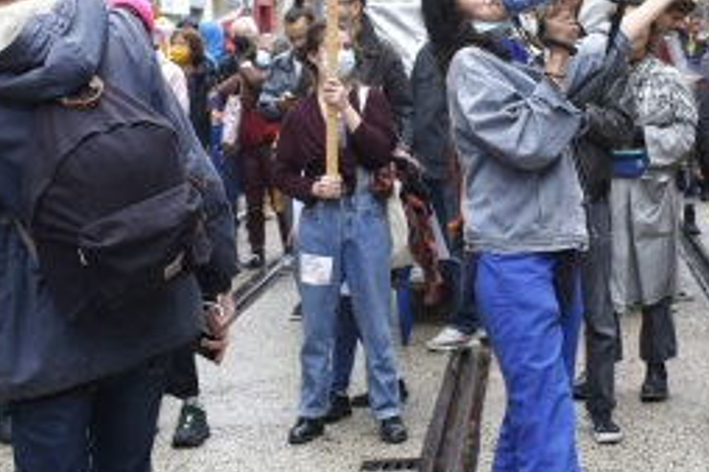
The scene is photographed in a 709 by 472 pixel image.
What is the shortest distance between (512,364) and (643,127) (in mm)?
3223

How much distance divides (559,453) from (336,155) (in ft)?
9.16

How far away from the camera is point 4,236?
3858 mm

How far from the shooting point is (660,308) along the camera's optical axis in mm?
7941

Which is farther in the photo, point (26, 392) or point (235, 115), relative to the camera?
point (235, 115)

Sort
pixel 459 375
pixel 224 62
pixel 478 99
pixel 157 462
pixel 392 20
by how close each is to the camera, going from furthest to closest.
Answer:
pixel 224 62 > pixel 392 20 > pixel 459 375 > pixel 157 462 > pixel 478 99

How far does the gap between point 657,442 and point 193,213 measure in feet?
12.3

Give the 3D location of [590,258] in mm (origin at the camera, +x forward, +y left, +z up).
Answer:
(7417, -1039, -100)

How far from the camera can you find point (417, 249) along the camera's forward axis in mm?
8569

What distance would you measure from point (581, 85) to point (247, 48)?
31.9 ft

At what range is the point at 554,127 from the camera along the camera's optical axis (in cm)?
479

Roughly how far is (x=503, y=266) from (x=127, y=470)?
1357 millimetres

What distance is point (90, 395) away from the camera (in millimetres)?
3928

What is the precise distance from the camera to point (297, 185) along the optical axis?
753 centimetres

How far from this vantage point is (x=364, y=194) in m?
7.65

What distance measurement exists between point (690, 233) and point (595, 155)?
22.3ft

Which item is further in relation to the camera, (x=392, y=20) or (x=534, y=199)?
(x=392, y=20)

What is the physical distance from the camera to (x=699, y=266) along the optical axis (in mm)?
12132

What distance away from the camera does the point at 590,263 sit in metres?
7.41

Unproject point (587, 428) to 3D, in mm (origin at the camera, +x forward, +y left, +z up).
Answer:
(7412, -1022, -844)

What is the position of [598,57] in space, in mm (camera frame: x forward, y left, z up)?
(4885, -713, 521)

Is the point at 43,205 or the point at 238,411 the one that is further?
the point at 238,411

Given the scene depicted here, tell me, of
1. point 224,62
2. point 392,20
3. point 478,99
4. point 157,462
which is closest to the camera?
point 478,99
